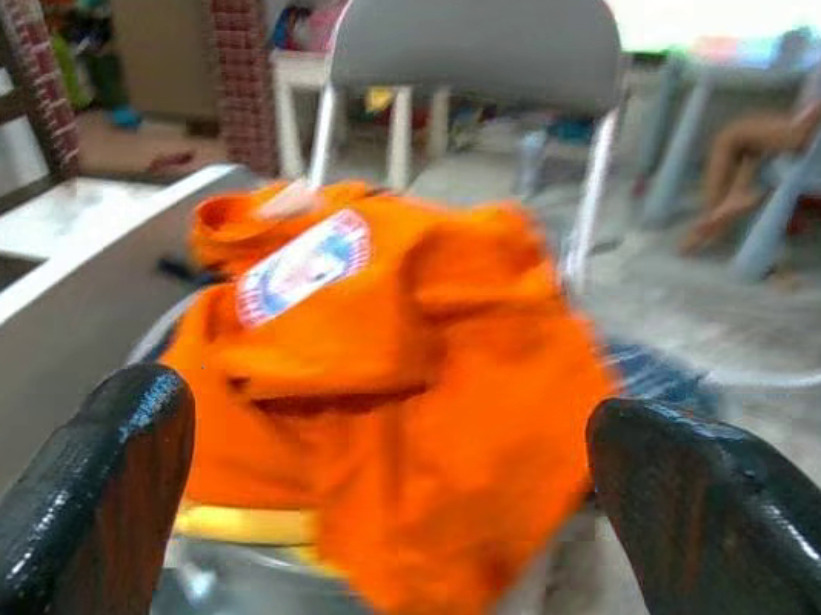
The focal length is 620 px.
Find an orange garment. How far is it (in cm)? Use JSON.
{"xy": [408, 403], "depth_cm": 28.1}
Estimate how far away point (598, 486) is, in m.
0.103
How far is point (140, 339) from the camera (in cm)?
47.5
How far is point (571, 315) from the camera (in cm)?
29.7
